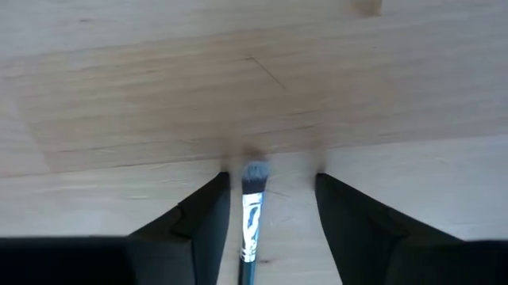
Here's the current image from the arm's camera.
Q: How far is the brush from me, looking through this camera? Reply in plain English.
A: Maybe 10cm.
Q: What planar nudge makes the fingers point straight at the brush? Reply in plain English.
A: 1cm to the left and 1cm up to line up with the brush.
